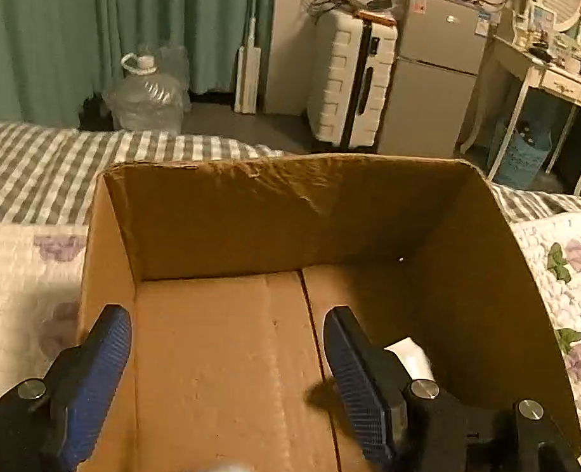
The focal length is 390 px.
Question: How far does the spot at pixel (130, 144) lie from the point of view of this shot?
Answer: 0.352 metres.

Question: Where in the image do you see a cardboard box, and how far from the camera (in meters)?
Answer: (481, 286), 0.221 metres

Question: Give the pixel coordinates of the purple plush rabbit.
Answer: There isn't a purple plush rabbit in this view.

